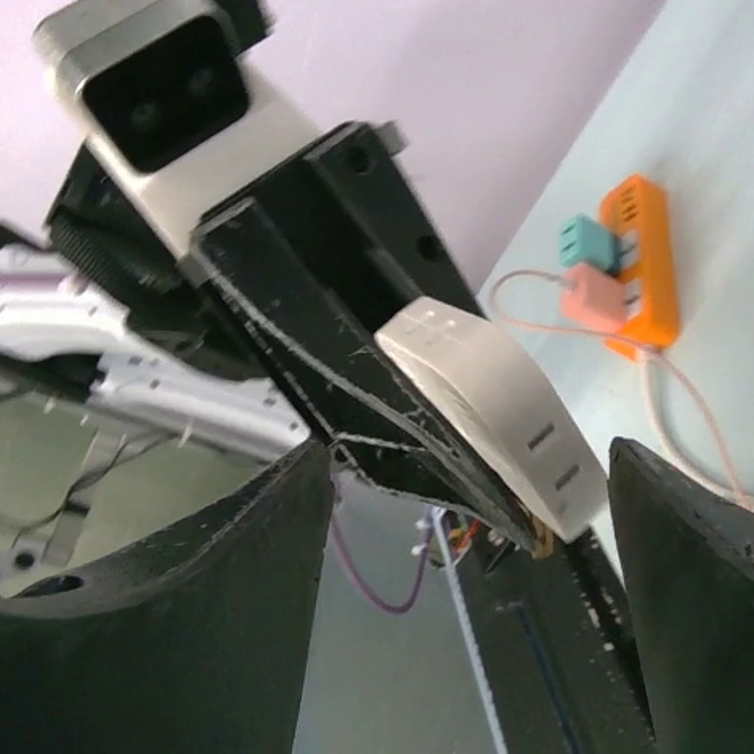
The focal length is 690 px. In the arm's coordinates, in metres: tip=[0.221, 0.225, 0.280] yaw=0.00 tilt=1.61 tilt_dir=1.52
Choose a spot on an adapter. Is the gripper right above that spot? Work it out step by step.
Adapter: pixel (469, 368)
Going straight down, the gripper lands at: (519, 472)
Offset right in the picture ≈ 0.013 m (measured parallel to the ground, though from here the point appears left of the landing spot)
Offset up in the picture ≈ 0.009 m
Picture right, in the arm's axes = (cos(yaw), sin(yaw)) = (cos(0.00), sin(0.00)) = (1.000, 0.000)
Picture up, in the arm's axes = (-sin(yaw), cos(yaw)) = (0.000, 1.000)
Move = offset right × picture right + offset up × picture up = 0.013 × (1.000, 0.000) + 0.009 × (0.000, 1.000) = (0.013, 0.009) m
Target = tip + move = (0.221, 0.225) + (0.013, 0.009) = (0.234, 0.234) m
Distance to move = √(0.013² + 0.009²) = 0.016 m
Lined up (within 0.02 m)? 0.016 < 0.02, so yes
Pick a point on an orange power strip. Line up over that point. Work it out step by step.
Orange power strip: pixel (634, 215)
Going straight down, the gripper lands at: (519, 472)
Offset right in the picture ≈ -0.083 m (measured parallel to the ground, though from here the point appears right of the landing spot)
Offset up in the picture ≈ 0.379 m
Picture right, in the arm's axes = (cos(yaw), sin(yaw)) = (cos(0.00), sin(0.00)) = (1.000, 0.000)
Picture up, in the arm's axes = (-sin(yaw), cos(yaw)) = (0.000, 1.000)
Move = offset right × picture right + offset up × picture up = -0.083 × (1.000, 0.000) + 0.379 × (0.000, 1.000) = (-0.083, 0.379) m
Target = tip + move = (0.221, 0.225) + (-0.083, 0.379) = (0.138, 0.604) m
Distance to move = √((-0.083)² + 0.379²) = 0.388 m
Lined up before the move (within 0.02 m)? 0.388 ≥ 0.02, so no
